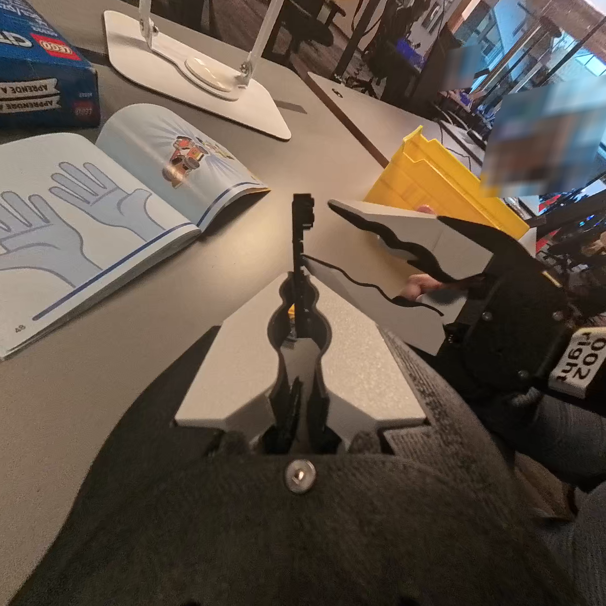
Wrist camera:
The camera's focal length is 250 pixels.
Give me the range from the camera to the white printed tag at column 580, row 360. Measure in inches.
~5.2in

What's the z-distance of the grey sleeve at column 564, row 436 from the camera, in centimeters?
~23.6cm

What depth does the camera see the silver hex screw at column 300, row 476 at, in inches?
~2.0in

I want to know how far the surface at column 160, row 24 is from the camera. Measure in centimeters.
~37.5cm

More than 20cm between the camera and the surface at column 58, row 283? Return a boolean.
false

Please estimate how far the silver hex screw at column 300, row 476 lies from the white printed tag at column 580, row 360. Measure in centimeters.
~16.7cm

